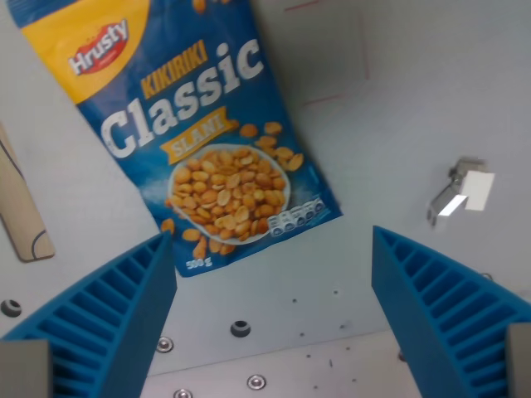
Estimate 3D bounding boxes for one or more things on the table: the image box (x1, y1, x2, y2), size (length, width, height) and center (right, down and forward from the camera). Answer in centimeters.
- small metal bracket: [427, 158, 494, 227]; [5.8, 3.1, 1.9]; [15.0, -0.3, 38.9] cm

